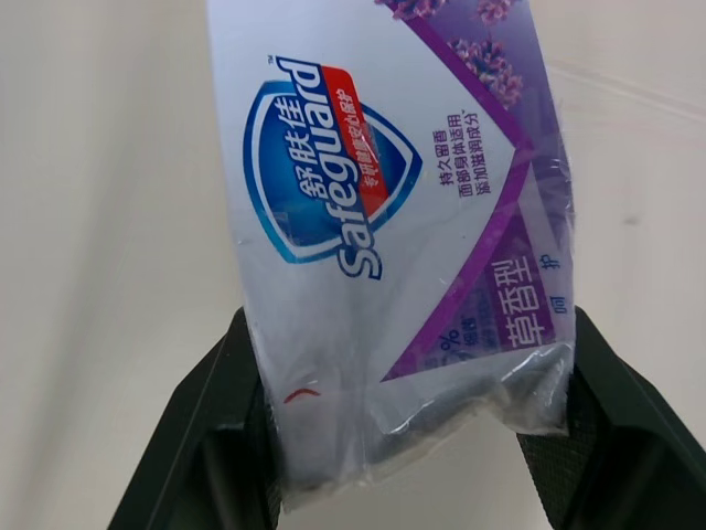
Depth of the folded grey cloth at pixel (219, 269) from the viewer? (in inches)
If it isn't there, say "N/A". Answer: N/A
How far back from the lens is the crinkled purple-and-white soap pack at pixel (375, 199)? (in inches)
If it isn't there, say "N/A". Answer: 3 in
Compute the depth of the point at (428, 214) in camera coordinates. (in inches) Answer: 3 in
